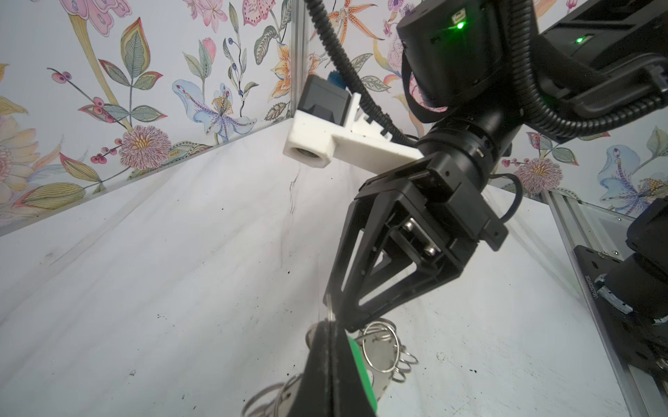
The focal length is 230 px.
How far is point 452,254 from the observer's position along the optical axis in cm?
14.4

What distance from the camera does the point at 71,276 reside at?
10.64 inches

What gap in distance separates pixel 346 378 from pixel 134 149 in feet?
1.768

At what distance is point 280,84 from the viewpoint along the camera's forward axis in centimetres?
71.3

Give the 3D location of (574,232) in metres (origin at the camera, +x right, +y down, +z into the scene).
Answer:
(0.473, 0.054, 0.454)

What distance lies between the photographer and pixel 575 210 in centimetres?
51.9

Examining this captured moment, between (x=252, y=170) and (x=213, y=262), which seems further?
(x=252, y=170)

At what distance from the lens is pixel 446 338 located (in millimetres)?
266

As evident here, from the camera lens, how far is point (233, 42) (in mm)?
533

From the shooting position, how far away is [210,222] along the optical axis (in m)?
0.360

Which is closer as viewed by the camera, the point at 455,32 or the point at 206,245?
the point at 455,32

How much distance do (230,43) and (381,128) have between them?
523 mm

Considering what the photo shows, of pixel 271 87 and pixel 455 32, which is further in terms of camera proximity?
pixel 271 87

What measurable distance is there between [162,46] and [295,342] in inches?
19.85

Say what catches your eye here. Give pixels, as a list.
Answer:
- green tag (358,360)

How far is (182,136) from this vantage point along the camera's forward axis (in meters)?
0.504

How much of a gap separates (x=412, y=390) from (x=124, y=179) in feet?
1.813

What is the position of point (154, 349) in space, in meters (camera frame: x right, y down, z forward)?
(-0.168, 0.132, 0.225)
